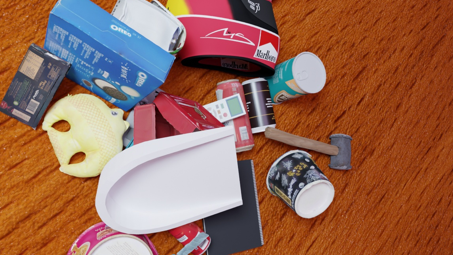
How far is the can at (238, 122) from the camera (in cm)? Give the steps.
Opposite edges: (227, 79), (242, 151)
Real size across the view ≈ 17.5 cm
Apparent size = √((242 - 227)² + (151 - 79)²) = 74 px
Focal length ≈ 360 px
Depth = focal length · real size / apparent size = 360 · 17.5 / 74 = 85.1 cm
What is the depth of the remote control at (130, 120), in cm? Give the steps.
Opposite edges: (158, 87), (124, 147)
Real size across the view ≈ 14.8 cm
Apparent size = √((158 - 124)² + (147 - 87)²) = 69 px
Depth = focal length · real size / apparent size = 360 · 14.8 / 69 = 77.2 cm
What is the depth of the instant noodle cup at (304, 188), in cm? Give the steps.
Opposite edges: (279, 157), (320, 213)
Real size across the view ≈ 16.6 cm
Apparent size = √((320 - 279)² + (213 - 157)²) = 69 px
Depth = focal length · real size / apparent size = 360 · 16.6 / 69 = 86.6 cm
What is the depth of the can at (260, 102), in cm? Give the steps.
Opposite edges: (253, 78), (264, 131)
Real size across the view ≈ 13.2 cm
Apparent size = √((264 - 253)² + (131 - 78)²) = 54 px
Depth = focal length · real size / apparent size = 360 · 13.2 / 54 = 88.0 cm
